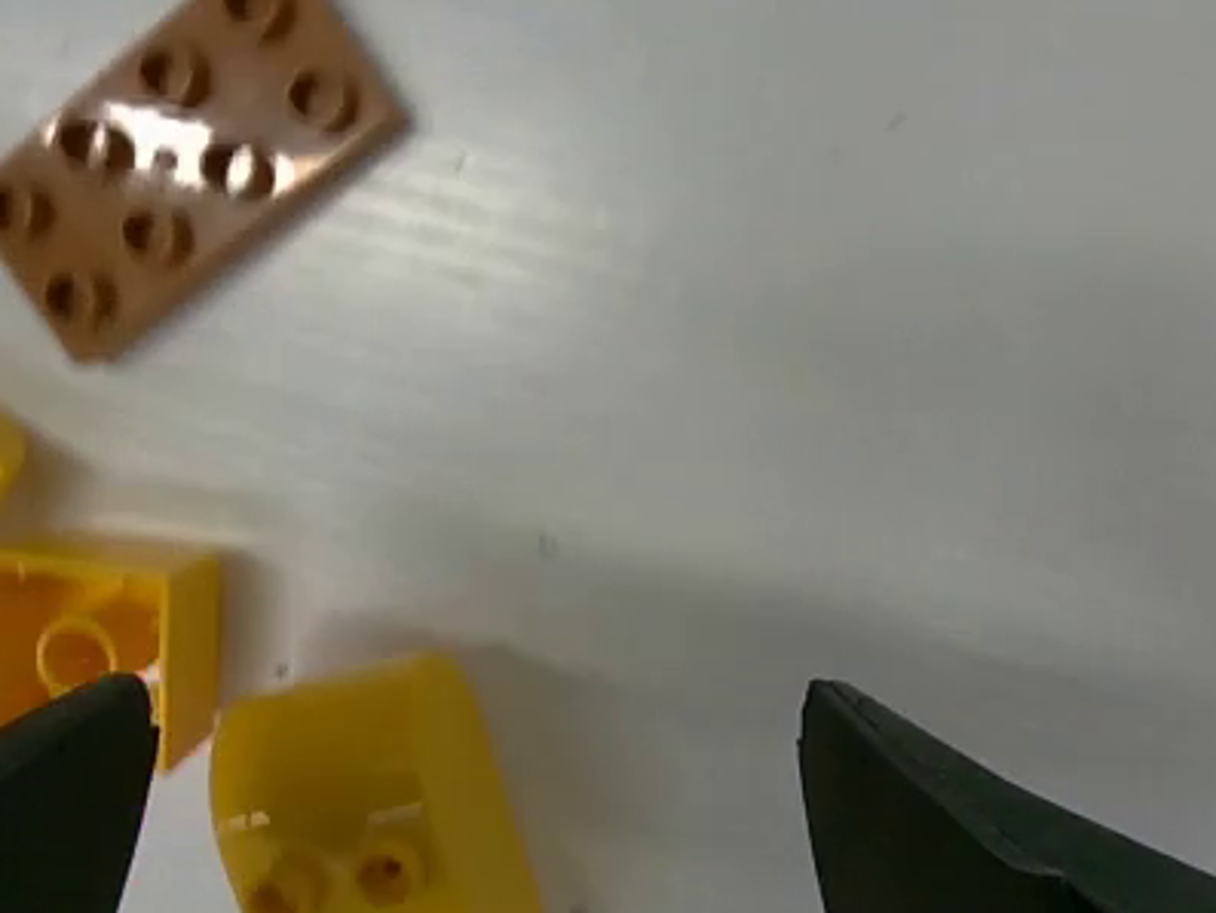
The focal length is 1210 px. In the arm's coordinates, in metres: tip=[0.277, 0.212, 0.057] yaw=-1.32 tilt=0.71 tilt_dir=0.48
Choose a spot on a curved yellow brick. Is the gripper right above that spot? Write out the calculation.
Curved yellow brick: at (375, 871)
Where the gripper would land: (534, 624)
Error right in the picture ≈ -0.015 m
Error up in the picture ≈ -0.026 m
Picture right, in the arm's axes = (cos(yaw), sin(yaw)) = (cos(-1.32), sin(-1.32)) = (0.248, -0.969)
Picture up, in the arm's axes = (-sin(yaw), cos(yaw)) = (0.969, 0.248)
Move = error right · picture right + error up · picture up = -0.015 · (0.248, -0.969) + (-0.026) · (0.969, 0.248) = (-0.029, 0.008) m
Goal = tip + move = (0.277, 0.212) + (-0.029, 0.008) = (0.248, 0.220) m
Distance to move = √((-0.029)² + 0.008²) = 0.030 m
Lined up (within 0.02 m)? 0.030 ≥ 0.02, so no
